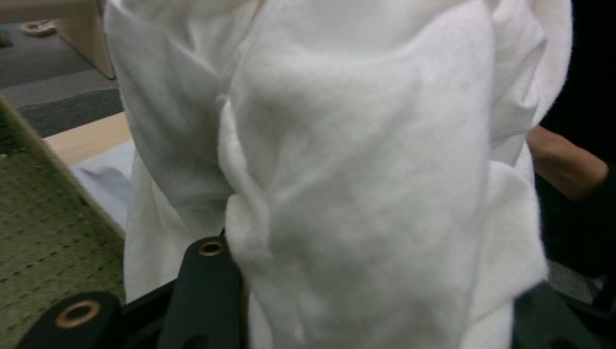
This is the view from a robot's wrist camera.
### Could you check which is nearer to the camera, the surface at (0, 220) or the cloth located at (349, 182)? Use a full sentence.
For the surface at (0, 220) versus the cloth located at (349, 182), closer to the camera is the cloth located at (349, 182).

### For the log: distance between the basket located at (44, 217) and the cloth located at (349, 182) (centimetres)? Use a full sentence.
Between the basket located at (44, 217) and the cloth located at (349, 182), the distance is 42.4 centimetres.

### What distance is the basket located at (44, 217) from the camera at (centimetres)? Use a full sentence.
The estimated depth of the basket located at (44, 217) from the camera is 35.0 centimetres.

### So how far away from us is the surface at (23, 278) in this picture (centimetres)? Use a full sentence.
Measured from the camera, the surface at (23, 278) is 30.5 centimetres away.

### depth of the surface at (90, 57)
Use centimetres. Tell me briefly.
The surface at (90, 57) is at a depth of 176.8 centimetres.

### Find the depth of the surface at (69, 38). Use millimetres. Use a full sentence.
The distance from the camera to the surface at (69, 38) is 1845 millimetres.

